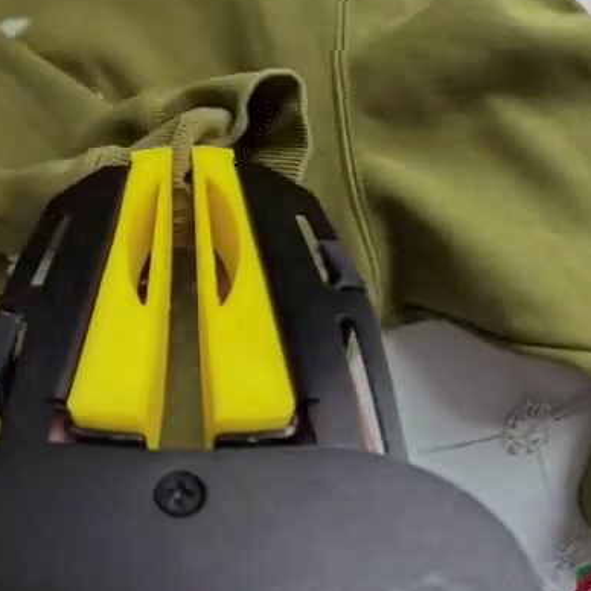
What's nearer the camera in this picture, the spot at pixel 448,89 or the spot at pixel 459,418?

the spot at pixel 448,89

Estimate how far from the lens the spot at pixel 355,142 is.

I'd estimate 21.4 cm.

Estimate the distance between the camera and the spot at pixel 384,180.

Somewhere near 21.1 cm.

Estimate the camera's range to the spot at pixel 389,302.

Close to 23.3 cm.

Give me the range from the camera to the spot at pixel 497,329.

It's about 20.4 cm away.

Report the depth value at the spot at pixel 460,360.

Around 24.7 cm.

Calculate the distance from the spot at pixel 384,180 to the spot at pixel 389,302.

The distance is about 6.4 cm.

